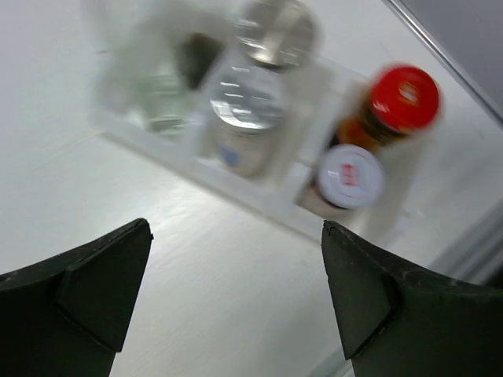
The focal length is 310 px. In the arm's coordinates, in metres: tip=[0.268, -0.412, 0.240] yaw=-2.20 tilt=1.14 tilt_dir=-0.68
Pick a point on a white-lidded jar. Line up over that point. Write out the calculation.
White-lidded jar: pixel (350, 180)
Spot straight below the gripper: (220, 253)
Error right in the picture ≈ 0.118 m
Error up in the picture ≈ 0.062 m
Picture right, in the arm's axes = (cos(yaw), sin(yaw)) = (cos(-2.20), sin(-2.20)) = (-0.589, -0.808)
Picture up, in the arm's axes = (-sin(yaw), cos(yaw)) = (0.808, -0.589)
Move = error right × picture right + error up × picture up = 0.118 × (-0.589, -0.808) + 0.062 × (0.808, -0.589) = (-0.019, -0.132) m
Goal = tip + move = (0.268, -0.412) + (-0.019, -0.132) = (0.249, -0.544) m
Length of the move = √((-0.019)² + (-0.132)²) = 0.133 m
Lined up to begin with (within 0.02 m)? 0.133 ≥ 0.02, so no
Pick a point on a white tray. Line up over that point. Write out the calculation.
White tray: pixel (324, 89)
Spot straight below the gripper: (220, 253)
Error right in the picture ≈ 0.117 m
Error up in the picture ≈ 0.189 m
Picture right, in the arm's axes = (cos(yaw), sin(yaw)) = (cos(-2.20), sin(-2.20)) = (-0.589, -0.808)
Picture up, in the arm's axes = (-sin(yaw), cos(yaw)) = (0.808, -0.589)
Move = error right × picture right + error up × picture up = 0.117 × (-0.589, -0.808) + 0.189 × (0.808, -0.589) = (0.084, -0.206) m
Goal = tip + move = (0.268, -0.412) + (0.084, -0.206) = (0.352, -0.618) m
Length of the move = √(0.084² + (-0.206)²) = 0.222 m
Lined up to begin with (within 0.02 m)? 0.222 ≥ 0.02, so no
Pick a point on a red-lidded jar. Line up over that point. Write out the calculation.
Red-lidded jar: pixel (401, 106)
Spot straight below the gripper: (220, 253)
Error right in the picture ≈ 0.151 m
Error up in the picture ≈ 0.119 m
Picture right, in the arm's axes = (cos(yaw), sin(yaw)) = (cos(-2.20), sin(-2.20)) = (-0.589, -0.808)
Picture up, in the arm's axes = (-sin(yaw), cos(yaw)) = (0.808, -0.589)
Move = error right × picture right + error up × picture up = 0.151 × (-0.589, -0.808) + 0.119 × (0.808, -0.589) = (0.007, -0.192) m
Goal = tip + move = (0.268, -0.412) + (0.007, -0.192) = (0.275, -0.604) m
Length of the move = √(0.007² + (-0.192)²) = 0.192 m
Lined up to begin with (within 0.02 m)? 0.192 ≥ 0.02, so no
